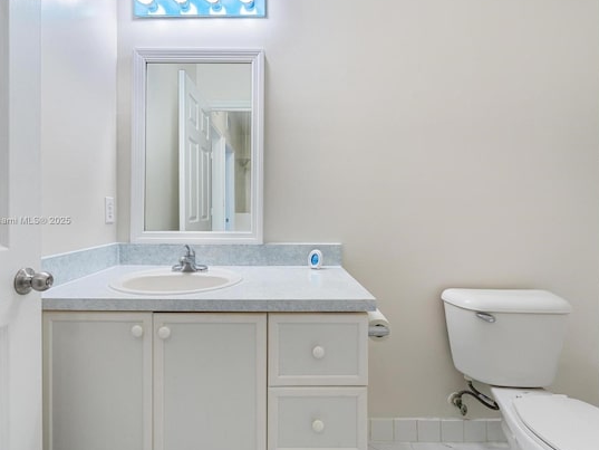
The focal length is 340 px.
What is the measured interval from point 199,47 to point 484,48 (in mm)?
1233

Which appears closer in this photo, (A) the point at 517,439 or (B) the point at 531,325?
(A) the point at 517,439

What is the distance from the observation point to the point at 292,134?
149 cm

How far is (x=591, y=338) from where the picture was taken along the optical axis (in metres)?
1.54

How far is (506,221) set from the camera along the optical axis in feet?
4.98

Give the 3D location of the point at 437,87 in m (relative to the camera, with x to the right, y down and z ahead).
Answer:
(0.59, -0.59, 1.50)

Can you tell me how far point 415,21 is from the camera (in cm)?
150

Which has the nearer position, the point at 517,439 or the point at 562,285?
the point at 517,439

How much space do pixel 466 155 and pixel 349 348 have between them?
1024 mm

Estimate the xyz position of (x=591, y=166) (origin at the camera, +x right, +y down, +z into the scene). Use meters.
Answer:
(1.25, -0.25, 1.52)

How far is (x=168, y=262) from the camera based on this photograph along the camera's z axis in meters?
1.45

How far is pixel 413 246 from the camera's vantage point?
1.52 meters

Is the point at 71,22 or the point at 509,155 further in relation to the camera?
the point at 509,155

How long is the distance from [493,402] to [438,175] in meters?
0.99

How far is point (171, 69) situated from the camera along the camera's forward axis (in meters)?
1.48

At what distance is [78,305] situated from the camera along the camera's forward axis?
0.92 meters

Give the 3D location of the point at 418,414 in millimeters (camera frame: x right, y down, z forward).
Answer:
(515, 823, 1523)

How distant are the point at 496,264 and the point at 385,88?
897mm

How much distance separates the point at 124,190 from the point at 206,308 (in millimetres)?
834

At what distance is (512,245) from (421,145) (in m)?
0.58

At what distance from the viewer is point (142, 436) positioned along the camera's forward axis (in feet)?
3.07
